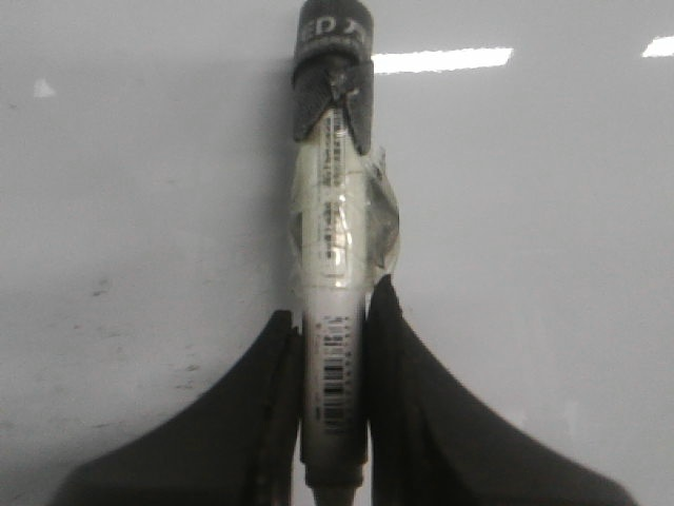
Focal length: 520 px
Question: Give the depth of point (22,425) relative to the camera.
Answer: Roughly 0.175 m

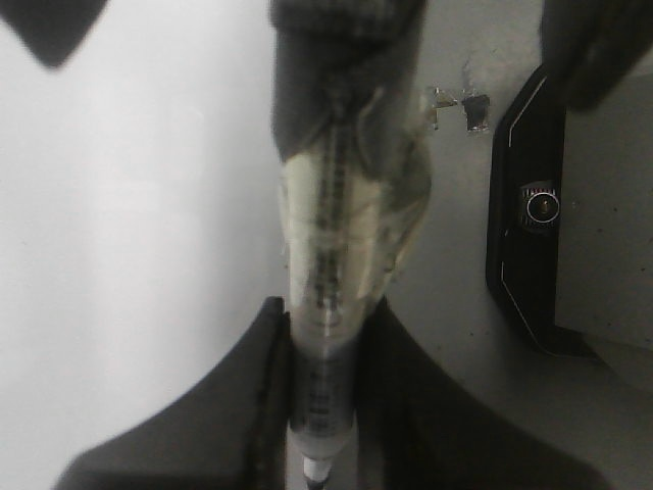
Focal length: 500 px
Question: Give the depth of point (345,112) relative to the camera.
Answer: Roughly 0.073 m

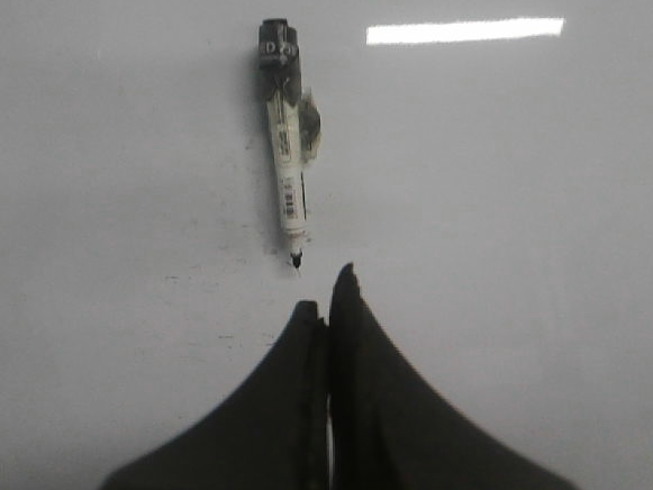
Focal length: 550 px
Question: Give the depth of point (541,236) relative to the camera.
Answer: Roughly 0.331 m

